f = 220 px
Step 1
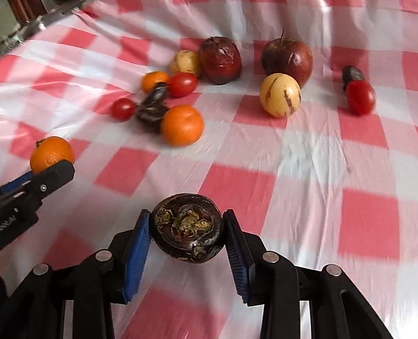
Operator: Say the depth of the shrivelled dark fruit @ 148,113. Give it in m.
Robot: 0.214 metres
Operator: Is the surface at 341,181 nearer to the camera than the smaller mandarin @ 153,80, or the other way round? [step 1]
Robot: the surface at 341,181
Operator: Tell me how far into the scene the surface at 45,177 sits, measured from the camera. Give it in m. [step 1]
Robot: 0.121 metres
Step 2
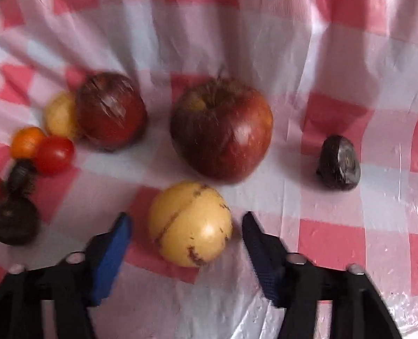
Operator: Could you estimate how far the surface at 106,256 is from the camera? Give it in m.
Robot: 0.075 metres
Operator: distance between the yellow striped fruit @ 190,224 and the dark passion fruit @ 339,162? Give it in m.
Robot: 0.107 metres
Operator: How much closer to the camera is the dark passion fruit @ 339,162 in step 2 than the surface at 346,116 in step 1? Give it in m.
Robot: 0.068 metres
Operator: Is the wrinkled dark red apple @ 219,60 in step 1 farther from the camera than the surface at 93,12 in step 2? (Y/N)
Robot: Y
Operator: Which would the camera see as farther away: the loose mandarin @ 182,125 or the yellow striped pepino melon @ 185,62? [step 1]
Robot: the yellow striped pepino melon
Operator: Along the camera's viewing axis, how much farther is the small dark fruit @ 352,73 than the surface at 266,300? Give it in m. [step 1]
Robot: 0.130 metres
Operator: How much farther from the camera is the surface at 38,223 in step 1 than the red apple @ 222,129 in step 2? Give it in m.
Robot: 0.070 metres
